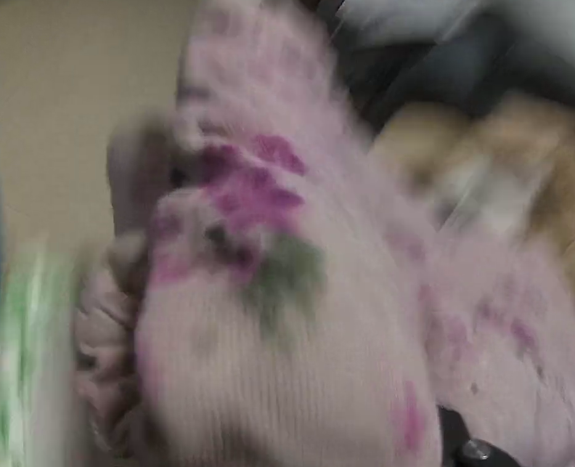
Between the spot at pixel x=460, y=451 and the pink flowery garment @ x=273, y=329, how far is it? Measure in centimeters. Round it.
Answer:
5 cm.
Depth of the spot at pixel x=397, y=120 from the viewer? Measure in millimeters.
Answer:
900 mm.
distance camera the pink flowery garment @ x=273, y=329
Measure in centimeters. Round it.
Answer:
7 cm.
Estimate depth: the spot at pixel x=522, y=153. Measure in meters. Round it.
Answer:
0.69 m.
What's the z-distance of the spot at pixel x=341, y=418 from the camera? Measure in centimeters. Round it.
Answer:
6 cm.
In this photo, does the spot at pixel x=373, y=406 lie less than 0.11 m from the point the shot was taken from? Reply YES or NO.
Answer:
YES.
